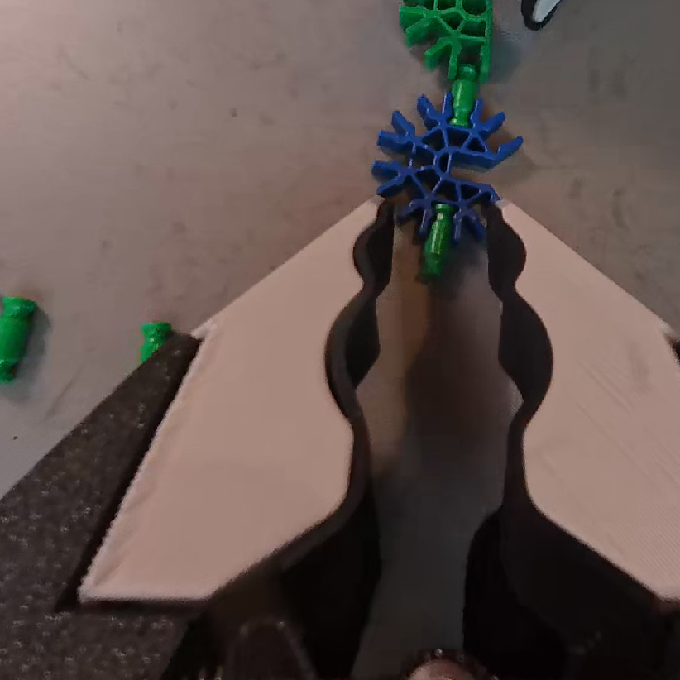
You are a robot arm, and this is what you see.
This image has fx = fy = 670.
Given 100mm, is point (317, 39) nearer the camera than that?
no
How much distance separates the camera from point (345, 48) in millimetres?
165mm
which one is more distant point (370, 644) or point (572, 608)
point (370, 644)
Is it the case that point (290, 500) lies farther from the camera than point (310, 86)?
no
Can you estimate how far point (317, 39) is from point (310, 86) in millimetres?
13mm
How much distance lies between point (223, 318) and point (572, 608), point to point in millimetres?
63mm
